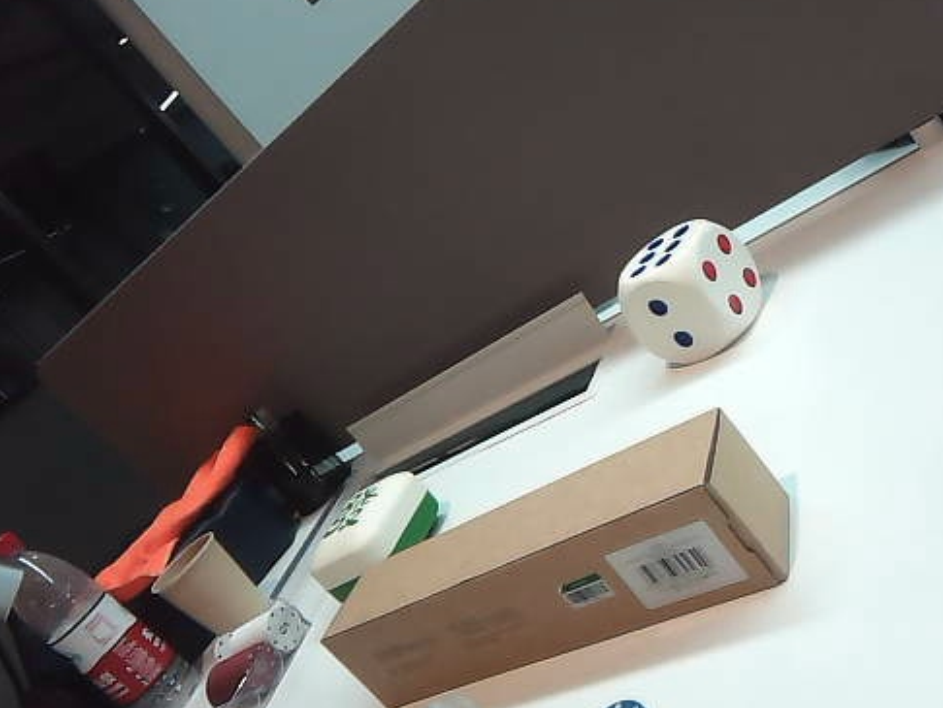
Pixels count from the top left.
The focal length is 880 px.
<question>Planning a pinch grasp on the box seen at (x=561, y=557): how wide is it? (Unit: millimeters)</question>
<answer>90 millimetres.</answer>
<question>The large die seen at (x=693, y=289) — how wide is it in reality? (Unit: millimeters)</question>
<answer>109 millimetres.</answer>
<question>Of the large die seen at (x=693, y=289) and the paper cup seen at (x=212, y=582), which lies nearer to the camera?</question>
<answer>The large die.</answer>
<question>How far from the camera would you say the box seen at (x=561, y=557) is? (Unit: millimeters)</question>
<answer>454 millimetres.</answer>
